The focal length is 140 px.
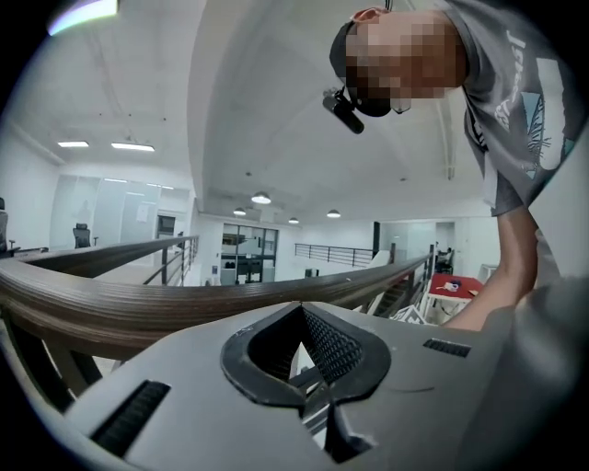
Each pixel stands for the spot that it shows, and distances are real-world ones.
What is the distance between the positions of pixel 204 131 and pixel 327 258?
297.99 inches

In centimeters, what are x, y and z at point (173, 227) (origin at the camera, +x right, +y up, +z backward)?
(-661.0, 28.5, -584.7)

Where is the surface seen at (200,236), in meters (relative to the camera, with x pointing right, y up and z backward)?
(-5.285, -0.204, -6.510)

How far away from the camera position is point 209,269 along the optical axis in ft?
22.068

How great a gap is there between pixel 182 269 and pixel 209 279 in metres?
5.794

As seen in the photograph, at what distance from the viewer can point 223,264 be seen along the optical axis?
748.0 cm

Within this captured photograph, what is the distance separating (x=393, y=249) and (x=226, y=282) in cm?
883.1

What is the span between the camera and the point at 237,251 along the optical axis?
8.058 meters

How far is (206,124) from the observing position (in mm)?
1107

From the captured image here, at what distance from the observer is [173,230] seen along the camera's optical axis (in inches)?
226.69

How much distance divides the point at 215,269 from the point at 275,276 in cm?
386.9

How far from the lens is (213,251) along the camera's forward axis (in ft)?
22.656

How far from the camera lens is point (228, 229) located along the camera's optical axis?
25.419ft

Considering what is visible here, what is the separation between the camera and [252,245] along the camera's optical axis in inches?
340.23

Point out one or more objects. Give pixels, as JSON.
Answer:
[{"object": "handrail", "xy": [130, 304]}]
